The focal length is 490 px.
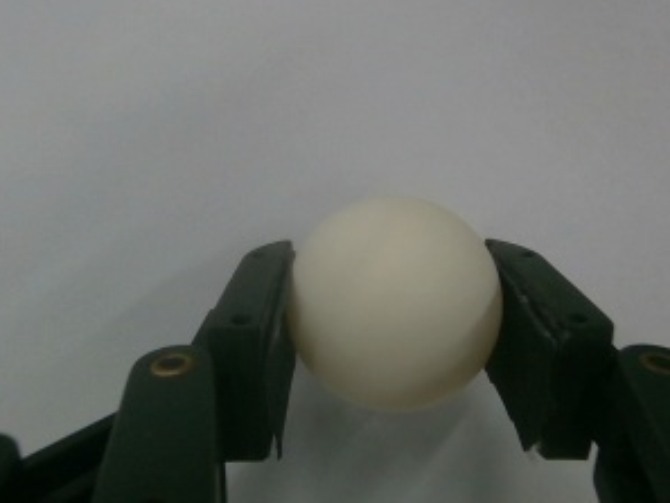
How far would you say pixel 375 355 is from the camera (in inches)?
3.02

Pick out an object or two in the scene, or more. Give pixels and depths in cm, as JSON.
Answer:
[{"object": "white ball", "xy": [393, 303], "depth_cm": 7.6}]

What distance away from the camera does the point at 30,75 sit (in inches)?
5.97

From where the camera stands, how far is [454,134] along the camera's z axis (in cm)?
15.8

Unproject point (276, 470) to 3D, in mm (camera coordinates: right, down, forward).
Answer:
(-13, 48, 107)

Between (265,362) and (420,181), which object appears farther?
(420,181)

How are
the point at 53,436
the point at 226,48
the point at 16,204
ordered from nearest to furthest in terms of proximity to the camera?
the point at 53,436, the point at 16,204, the point at 226,48

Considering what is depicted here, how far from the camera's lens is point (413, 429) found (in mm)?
113

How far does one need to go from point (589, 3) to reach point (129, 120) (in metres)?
0.186

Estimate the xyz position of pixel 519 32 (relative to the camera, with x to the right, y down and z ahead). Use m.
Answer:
(0.071, -0.084, 0.185)

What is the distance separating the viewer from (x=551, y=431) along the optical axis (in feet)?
0.235

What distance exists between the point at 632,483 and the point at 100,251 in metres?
0.122

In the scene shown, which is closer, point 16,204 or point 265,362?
point 265,362

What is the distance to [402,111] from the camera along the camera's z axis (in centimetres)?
16.0

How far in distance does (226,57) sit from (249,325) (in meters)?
0.123

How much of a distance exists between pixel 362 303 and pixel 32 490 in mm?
49

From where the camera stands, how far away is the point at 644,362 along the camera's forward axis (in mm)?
65

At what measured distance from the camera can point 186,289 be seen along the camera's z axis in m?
0.124
